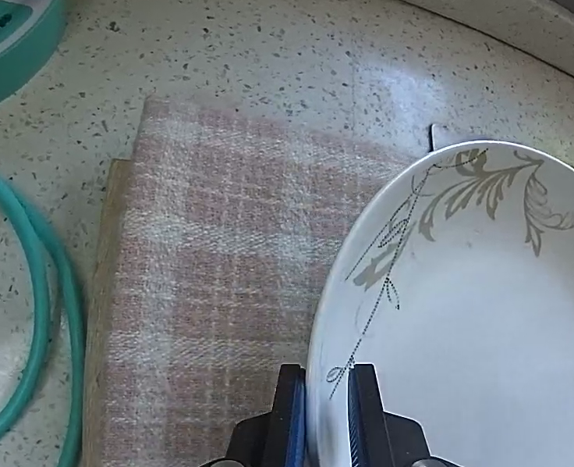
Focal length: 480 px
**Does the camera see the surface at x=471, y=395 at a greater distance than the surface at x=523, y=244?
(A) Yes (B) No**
B

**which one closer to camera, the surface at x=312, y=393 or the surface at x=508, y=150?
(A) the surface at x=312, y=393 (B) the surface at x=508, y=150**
A

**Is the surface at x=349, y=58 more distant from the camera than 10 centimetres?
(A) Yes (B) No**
A

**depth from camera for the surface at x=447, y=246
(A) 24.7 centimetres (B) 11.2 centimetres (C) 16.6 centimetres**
C

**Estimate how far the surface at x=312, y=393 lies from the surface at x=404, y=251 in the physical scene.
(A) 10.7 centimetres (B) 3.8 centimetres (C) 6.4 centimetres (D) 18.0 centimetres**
C

